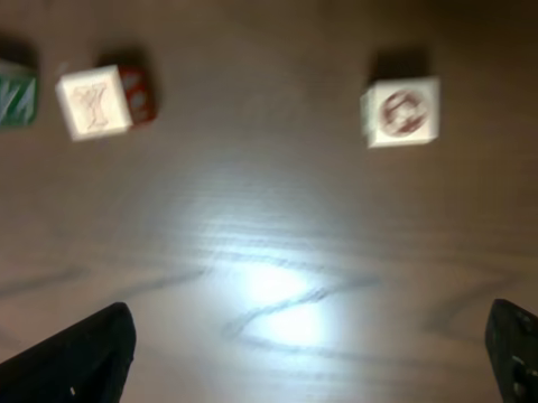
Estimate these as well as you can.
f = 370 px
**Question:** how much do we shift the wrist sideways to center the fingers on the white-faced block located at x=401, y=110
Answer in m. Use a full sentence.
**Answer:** For the fingers to line up with the white-faced block located at x=401, y=110, the hand should shift 0.047 metres right.

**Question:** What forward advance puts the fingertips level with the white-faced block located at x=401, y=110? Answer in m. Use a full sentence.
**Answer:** Moving straight along its axis, the tool tip reaches the level of the white-faced block located at x=401, y=110 after 0.105 metres.

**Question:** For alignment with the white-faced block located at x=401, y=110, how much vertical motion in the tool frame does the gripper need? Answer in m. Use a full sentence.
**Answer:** The vertical component of the white-faced block located at x=401, y=110's offset from the gripper axis, in the wrist image, is 0.038 metres up.

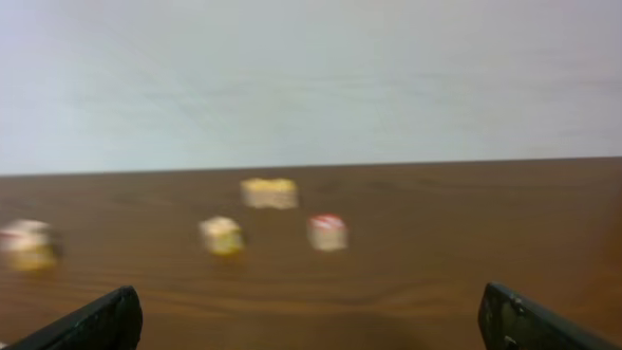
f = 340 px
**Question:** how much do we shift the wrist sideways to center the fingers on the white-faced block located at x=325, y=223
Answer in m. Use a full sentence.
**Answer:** For the fingers to line up with the white-faced block located at x=325, y=223, the hand should shift 0.024 metres right.

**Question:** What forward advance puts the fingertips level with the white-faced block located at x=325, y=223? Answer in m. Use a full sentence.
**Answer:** Moving straight along its axis, the tool tip reaches the level of the white-faced block located at x=325, y=223 after 0.270 metres.

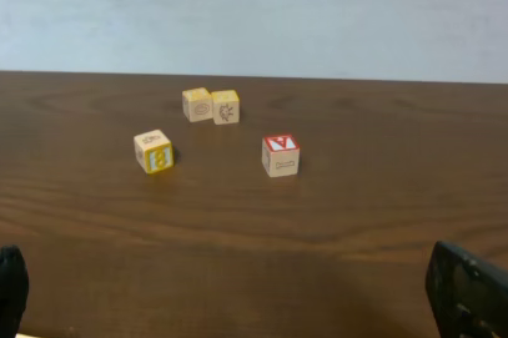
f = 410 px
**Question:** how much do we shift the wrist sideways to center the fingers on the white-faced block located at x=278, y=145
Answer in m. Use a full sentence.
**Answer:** For the fingers to line up with the white-faced block located at x=278, y=145, the hand should shift 0.055 metres right.

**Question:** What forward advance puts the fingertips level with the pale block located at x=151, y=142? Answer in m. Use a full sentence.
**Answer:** Moving straight along its axis, the tool tip reaches the level of the pale block located at x=151, y=142 after 0.285 metres.

